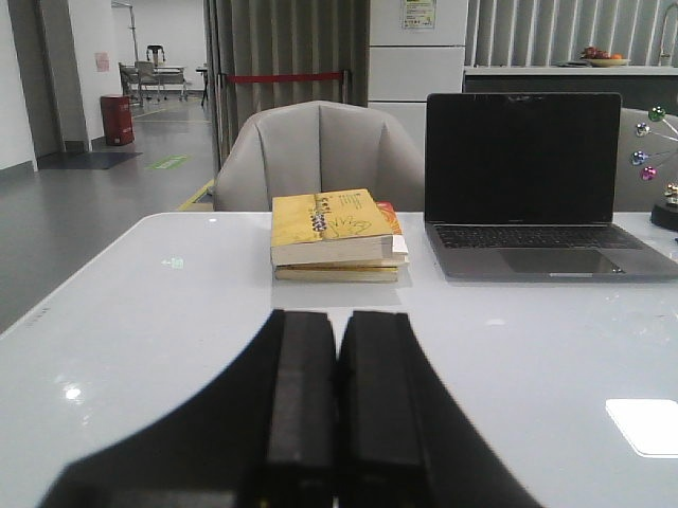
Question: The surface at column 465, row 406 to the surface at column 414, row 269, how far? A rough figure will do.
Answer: 286 mm

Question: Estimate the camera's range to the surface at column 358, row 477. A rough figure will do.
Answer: 69 mm

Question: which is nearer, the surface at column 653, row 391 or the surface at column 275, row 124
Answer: the surface at column 653, row 391

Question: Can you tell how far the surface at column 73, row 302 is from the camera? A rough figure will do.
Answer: 614 mm

